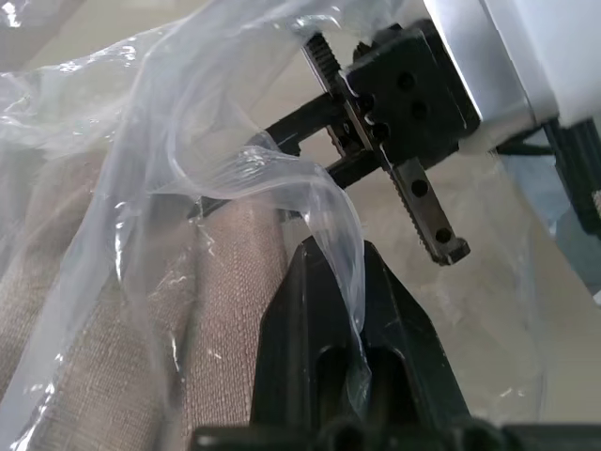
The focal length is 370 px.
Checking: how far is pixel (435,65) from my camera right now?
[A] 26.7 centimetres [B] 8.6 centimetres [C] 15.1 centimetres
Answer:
[B]
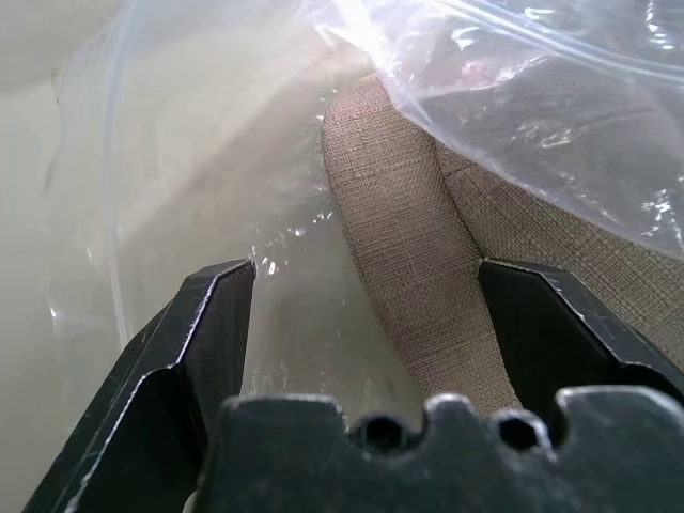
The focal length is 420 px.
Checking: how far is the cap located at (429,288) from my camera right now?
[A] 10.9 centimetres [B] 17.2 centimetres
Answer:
[A]
